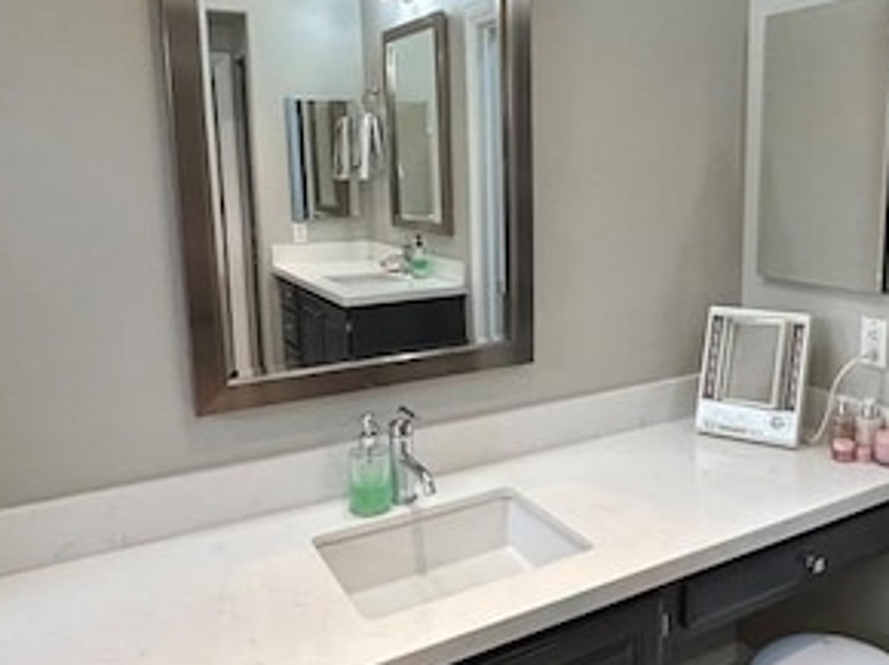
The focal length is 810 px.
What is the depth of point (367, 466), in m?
1.691
